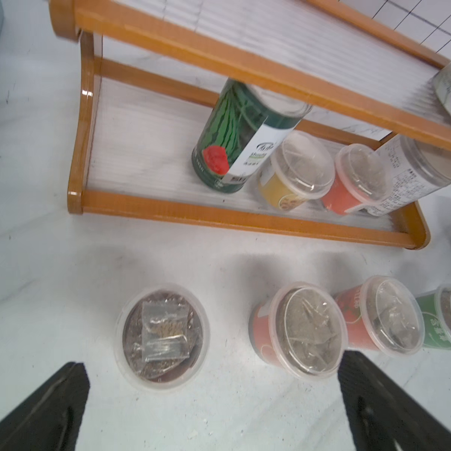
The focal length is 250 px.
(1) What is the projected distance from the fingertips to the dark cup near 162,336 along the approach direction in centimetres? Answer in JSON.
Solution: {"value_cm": 6.5}
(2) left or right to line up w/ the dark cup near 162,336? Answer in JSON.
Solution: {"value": "left"}
